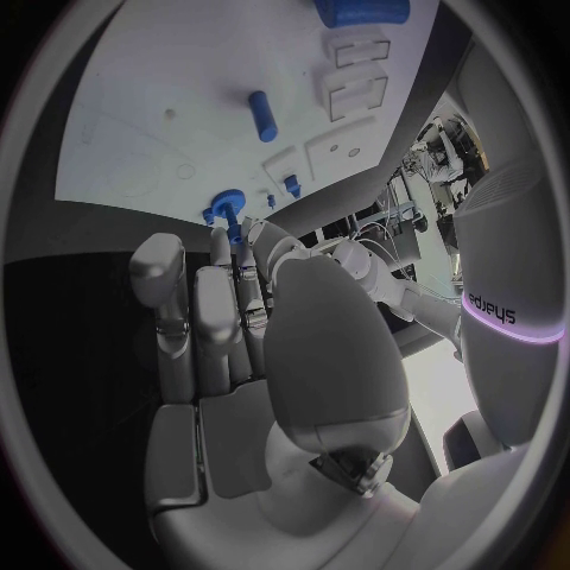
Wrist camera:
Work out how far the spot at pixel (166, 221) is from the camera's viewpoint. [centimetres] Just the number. 22.2
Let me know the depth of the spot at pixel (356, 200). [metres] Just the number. 0.505
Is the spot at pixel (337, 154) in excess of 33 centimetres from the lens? nope
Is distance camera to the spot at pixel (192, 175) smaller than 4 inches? nope
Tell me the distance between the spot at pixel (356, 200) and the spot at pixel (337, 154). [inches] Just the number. 13.5
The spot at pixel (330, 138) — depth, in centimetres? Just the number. 18.0
